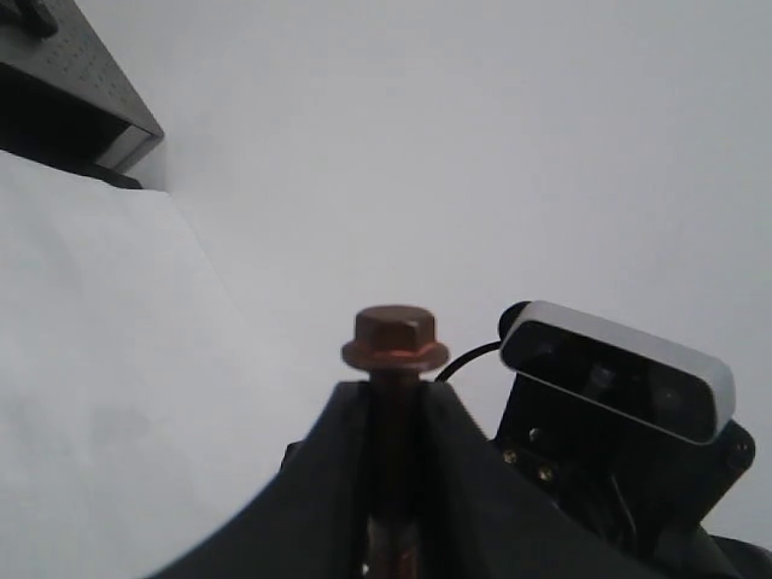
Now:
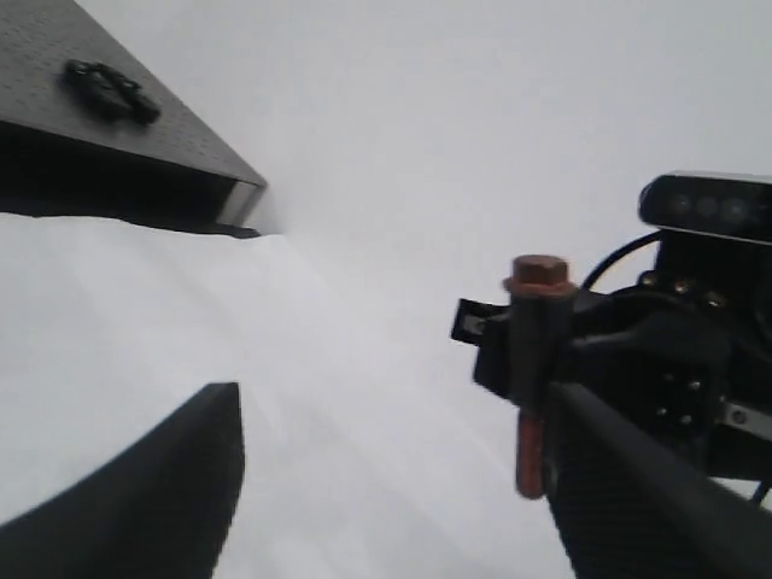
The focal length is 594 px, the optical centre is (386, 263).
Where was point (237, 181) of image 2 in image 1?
[129, 124]
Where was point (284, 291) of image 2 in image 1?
[153, 255]
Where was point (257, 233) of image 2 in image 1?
[139, 185]
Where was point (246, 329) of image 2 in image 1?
[97, 289]
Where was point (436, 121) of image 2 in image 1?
[354, 120]
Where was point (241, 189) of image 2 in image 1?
[132, 135]
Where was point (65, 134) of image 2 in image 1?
out of view
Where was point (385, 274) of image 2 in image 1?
[267, 261]
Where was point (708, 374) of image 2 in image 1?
moved
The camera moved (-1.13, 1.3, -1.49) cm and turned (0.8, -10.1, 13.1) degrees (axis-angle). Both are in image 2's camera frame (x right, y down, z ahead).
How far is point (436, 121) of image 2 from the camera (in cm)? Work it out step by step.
Match in image 1: (354, 120)
Lens distortion: small
Corrected for the turn = (354, 120) rotated by (-0.8, 10.1, -13.1) degrees = (427, 128)
Disparity in x = 427 − 436 = -9 px, too small to triangulate
Estimated depth ≈ 76.1 cm
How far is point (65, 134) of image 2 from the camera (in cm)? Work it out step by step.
Match in image 1: out of view, so can't triangulate
Estimated depth ≈ 56.7 cm
